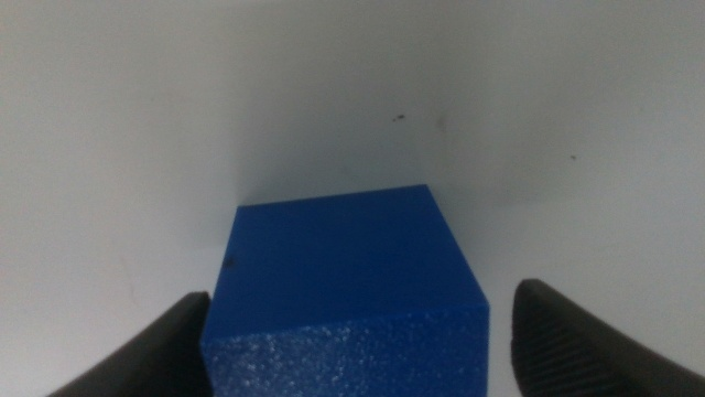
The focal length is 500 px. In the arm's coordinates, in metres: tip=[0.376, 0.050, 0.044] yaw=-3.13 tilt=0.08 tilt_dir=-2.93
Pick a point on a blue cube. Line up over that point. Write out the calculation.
Blue cube: at (346, 270)
Where the gripper would land: (373, 320)
Offset right in the image ≈ -0.007 m
Offset up in the image ≈ 0.019 m
Image right, in the arm's axes = (cos(yaw), sin(yaw)) = (cos(-3.13), sin(-3.13)) = (-1.000, -0.012)
Image up, in the arm's axes = (-sin(yaw), cos(yaw)) = (0.012, -1.000)
Move = offset right × image right + offset up × image up = -0.007 × (-1.000, -0.012) + 0.019 × (0.012, -1.000) = (0.007, -0.019) m
Goal = tip + move = (0.376, 0.050) + (0.007, -0.019) = (0.383, 0.031) m
Length of the move = √(0.007² + (-0.019)²) = 0.02025 m
Lined up to begin with (within 0.02 m)? 0.02025 ≥ 0.02, so no
